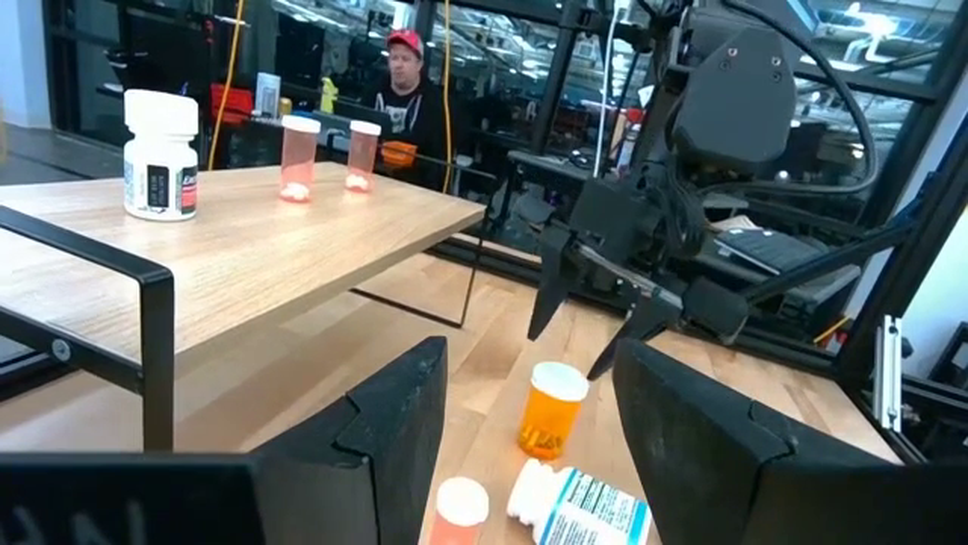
Q1. Which side of the white labelled bottle seen at (577, 512) is its near side to the gripper, right or left, as the camera sees it?
A. right
B. left
A1. B. left

Q2. Does the white cap seen at (159, 112) come after or before the image centre in a right-to-left scan?
A. before
B. after
A2. B. after

Q3. If I widen the canvas only on the side where the white labelled bottle seen at (577, 512) lies relative to the gripper, do I extend the left or right edge?
A. right
B. left
A3. A. right

